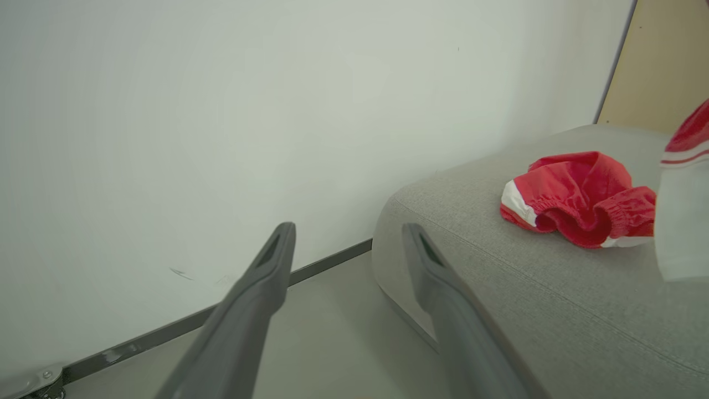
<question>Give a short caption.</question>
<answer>Open gripper near clothing on a sofa</answer>
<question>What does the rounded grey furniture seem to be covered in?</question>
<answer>It seems to be covered in woven fabric.</answer>
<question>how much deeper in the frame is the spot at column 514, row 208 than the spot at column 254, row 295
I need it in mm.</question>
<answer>328 mm</answer>
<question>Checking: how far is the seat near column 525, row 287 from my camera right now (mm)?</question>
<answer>358 mm</answer>
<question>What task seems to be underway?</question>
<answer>The gripper seems to be about to pick up or tidy clothes.</answer>
